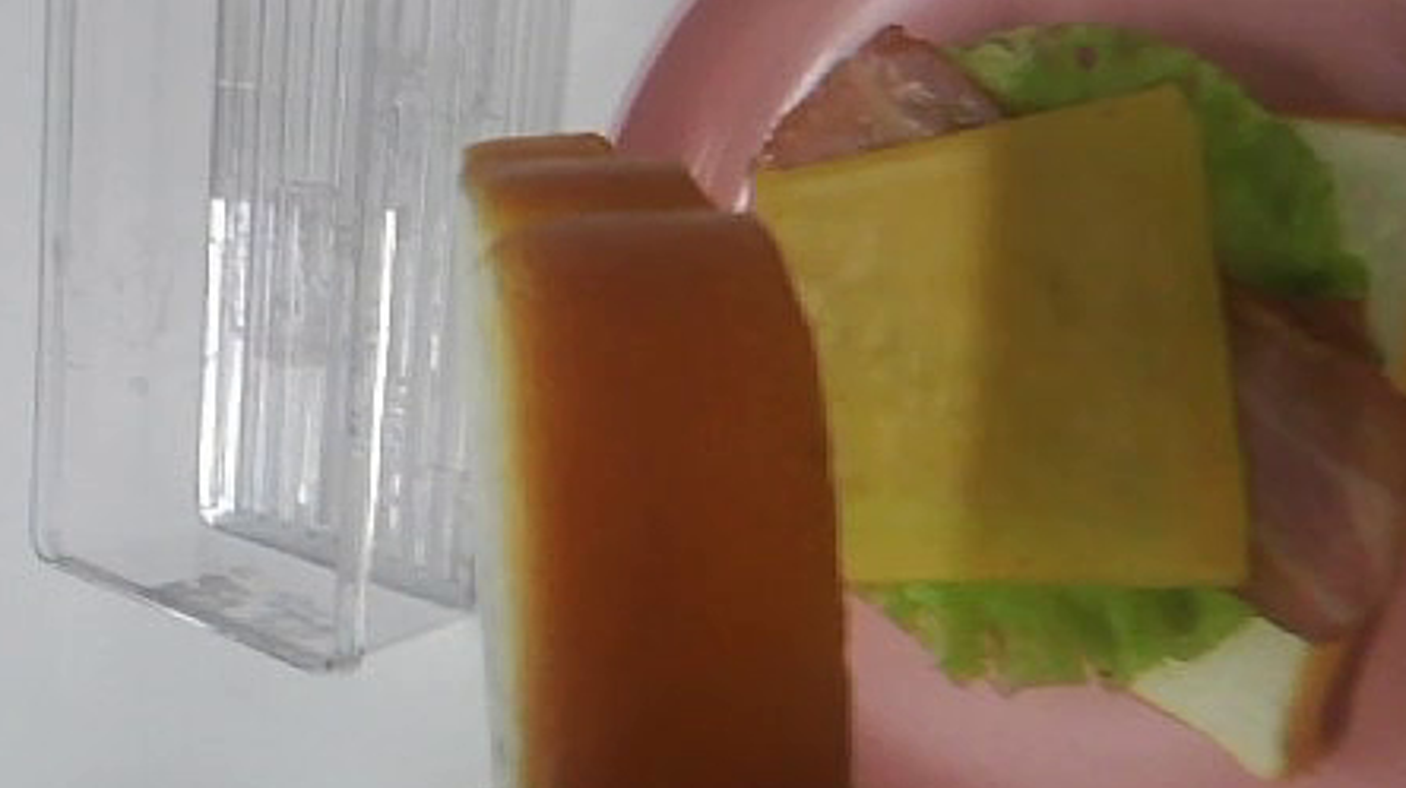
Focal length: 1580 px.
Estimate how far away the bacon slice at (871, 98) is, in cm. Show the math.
Real size ≈ 1.9 cm
Edge pixels: (860, 49), (883, 148)
Apparent size = √((883 − 860)² + (148 − 49)²) = 102 px
Depth = focal length × real size ÷ apparent size = 1580 × 1.9 ÷ 102 = 29.4 cm
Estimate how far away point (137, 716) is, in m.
0.519
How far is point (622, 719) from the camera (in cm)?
8.3
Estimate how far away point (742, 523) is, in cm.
8.4
